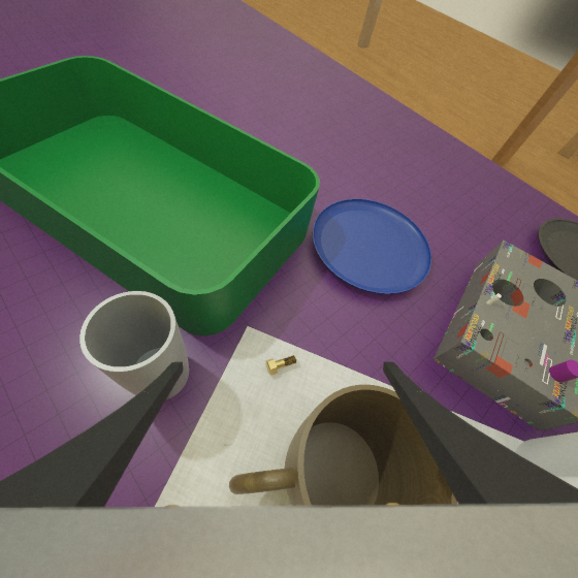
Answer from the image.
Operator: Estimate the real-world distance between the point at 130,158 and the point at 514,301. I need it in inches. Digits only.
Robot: 19
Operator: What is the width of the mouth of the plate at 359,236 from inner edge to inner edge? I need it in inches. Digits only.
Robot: 6
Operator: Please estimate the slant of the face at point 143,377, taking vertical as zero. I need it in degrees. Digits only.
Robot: 0
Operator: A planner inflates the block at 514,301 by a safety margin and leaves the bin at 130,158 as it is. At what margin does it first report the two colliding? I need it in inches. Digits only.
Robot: 7
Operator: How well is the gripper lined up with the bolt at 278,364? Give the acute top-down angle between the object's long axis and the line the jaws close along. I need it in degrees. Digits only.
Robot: 21
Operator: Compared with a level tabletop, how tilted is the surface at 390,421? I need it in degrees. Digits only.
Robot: 88
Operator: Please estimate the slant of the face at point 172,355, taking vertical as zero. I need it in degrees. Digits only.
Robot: 0
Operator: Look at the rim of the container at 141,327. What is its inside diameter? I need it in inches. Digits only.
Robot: 2
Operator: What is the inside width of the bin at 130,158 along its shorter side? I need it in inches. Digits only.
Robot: 8
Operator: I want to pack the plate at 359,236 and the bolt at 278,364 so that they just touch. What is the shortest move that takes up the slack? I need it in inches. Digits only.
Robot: 4
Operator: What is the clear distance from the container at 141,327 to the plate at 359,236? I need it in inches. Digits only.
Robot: 7
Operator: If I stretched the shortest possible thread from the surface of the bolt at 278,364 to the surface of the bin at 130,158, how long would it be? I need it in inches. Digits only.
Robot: 2
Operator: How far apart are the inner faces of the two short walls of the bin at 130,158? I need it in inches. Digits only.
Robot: 14
